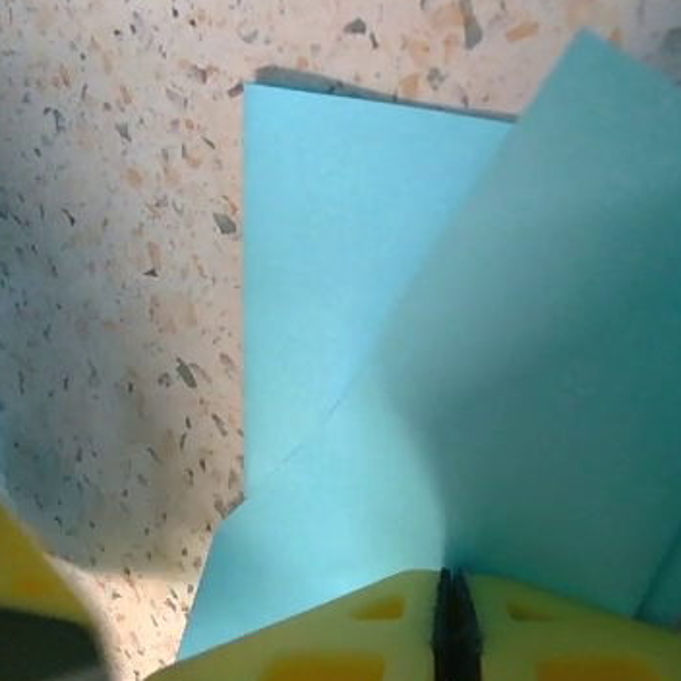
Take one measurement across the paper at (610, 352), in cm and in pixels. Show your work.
Real size: about 5.6 cm
Opposite edges: (588, 37), (629, 612)
Size in the image = sqrt((629 - 588)^2 + (612 - 37)^2) = 576 px
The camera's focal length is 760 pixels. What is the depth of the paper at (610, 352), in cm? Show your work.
Depth = focal length * real size / size in the image = 760 * 5.6 / 576 = 7.4 cm
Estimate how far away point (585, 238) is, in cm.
7.0
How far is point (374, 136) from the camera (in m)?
0.08
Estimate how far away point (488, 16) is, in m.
0.07
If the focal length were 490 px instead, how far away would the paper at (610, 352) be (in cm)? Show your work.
Depth = focal length * real size / size in the image = 490 * 5.6 / 576 = 4.8 cm
